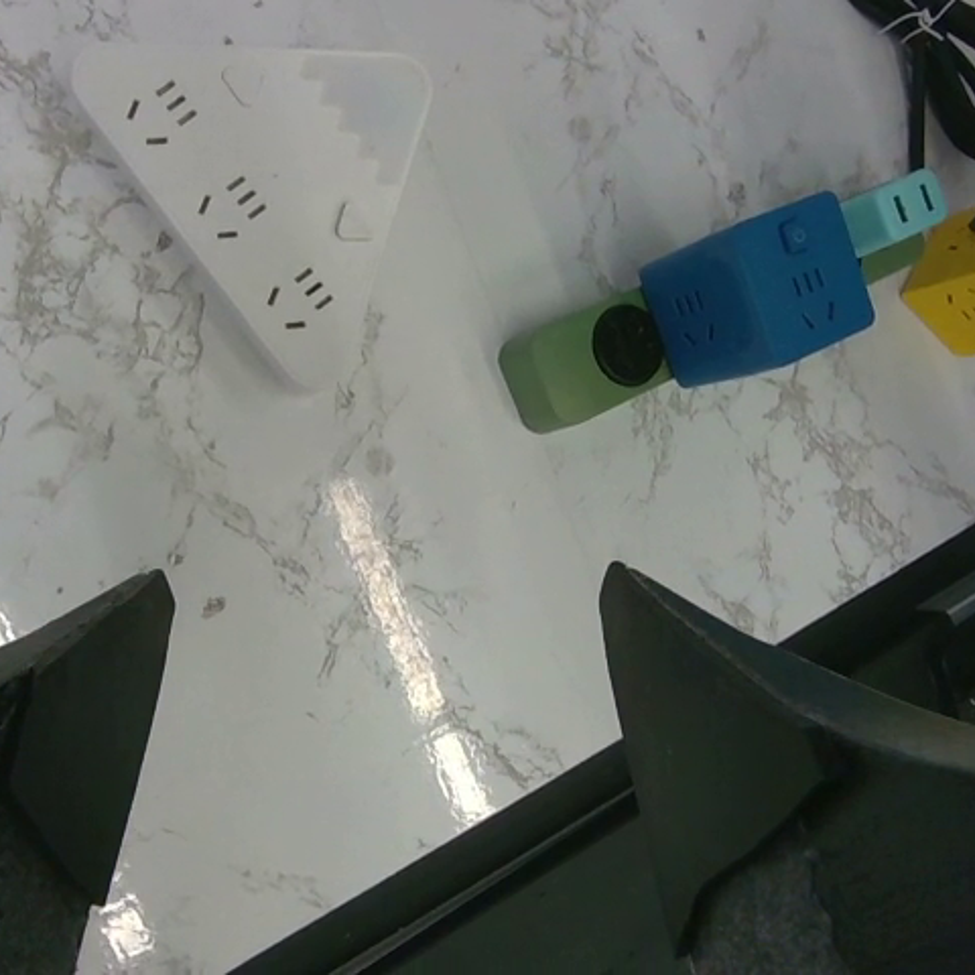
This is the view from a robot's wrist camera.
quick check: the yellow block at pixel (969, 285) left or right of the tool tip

Right.

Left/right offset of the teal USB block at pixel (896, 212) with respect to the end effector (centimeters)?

22.7 cm to the right.

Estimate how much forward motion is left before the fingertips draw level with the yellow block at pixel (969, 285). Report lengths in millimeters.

268 mm.

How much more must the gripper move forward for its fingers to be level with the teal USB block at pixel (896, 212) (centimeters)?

23.7 cm.

